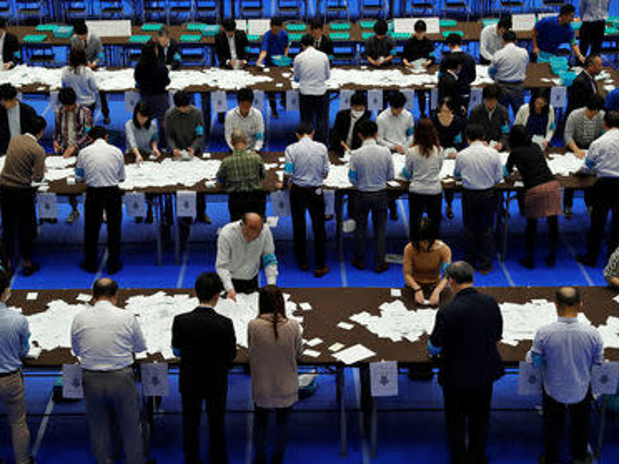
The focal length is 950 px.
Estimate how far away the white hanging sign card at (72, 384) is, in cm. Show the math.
Edges: (71, 363), (73, 399)
Actual size: about 26.3 cm
Size in pixels = sqrt((73 - 71)^2 + (399 - 363)^2) = 36 px
Distance from the camera = focal length * actual size / size in pixels = 950 * 26.3 / 36 = 694.0 cm
